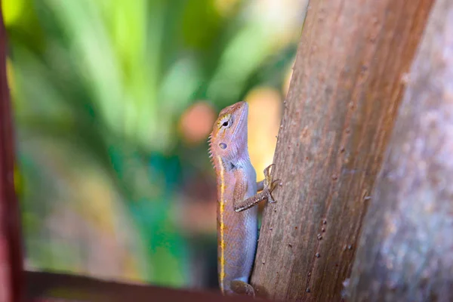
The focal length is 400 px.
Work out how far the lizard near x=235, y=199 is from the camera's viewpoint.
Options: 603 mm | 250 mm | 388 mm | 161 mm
161 mm
